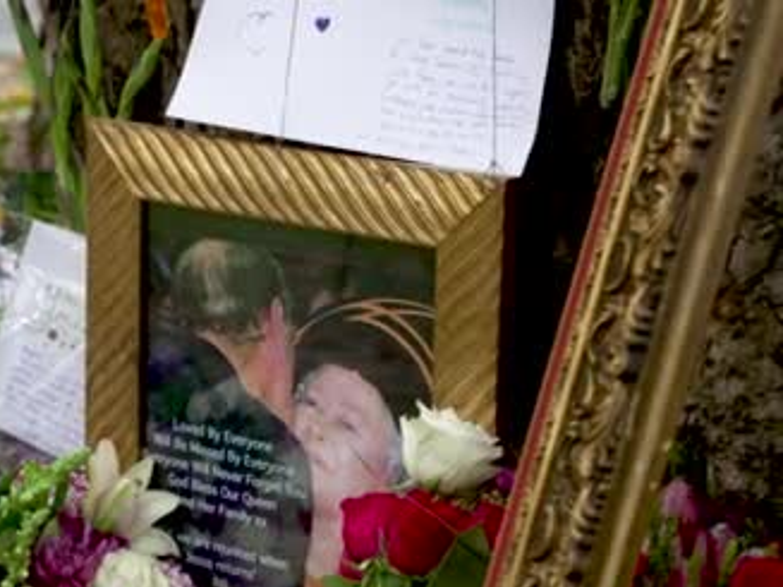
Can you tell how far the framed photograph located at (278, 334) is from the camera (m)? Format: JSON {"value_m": 2.144}
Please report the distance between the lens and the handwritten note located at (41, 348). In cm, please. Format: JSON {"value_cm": 236.0}
